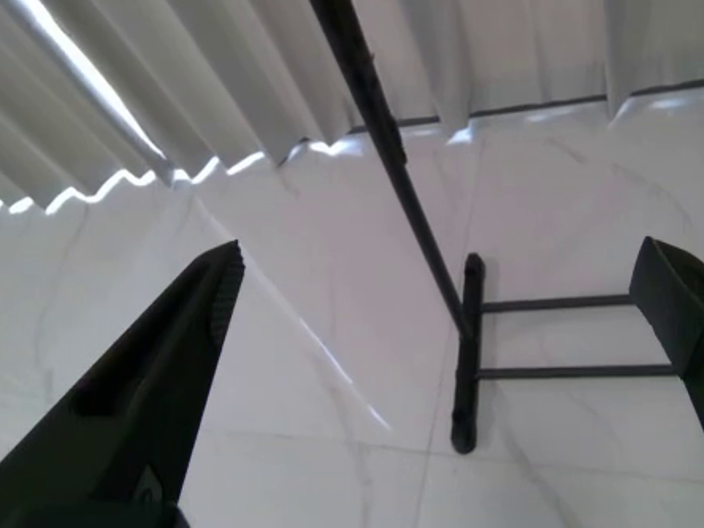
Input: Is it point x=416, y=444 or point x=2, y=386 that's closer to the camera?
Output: That's point x=416, y=444.
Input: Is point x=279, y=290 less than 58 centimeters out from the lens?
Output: no
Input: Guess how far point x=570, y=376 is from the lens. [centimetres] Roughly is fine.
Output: Estimated at 85 centimeters.
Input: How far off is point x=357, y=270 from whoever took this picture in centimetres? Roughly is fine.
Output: 119 centimeters.
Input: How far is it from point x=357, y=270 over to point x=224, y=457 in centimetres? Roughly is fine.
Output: They're about 48 centimeters apart.
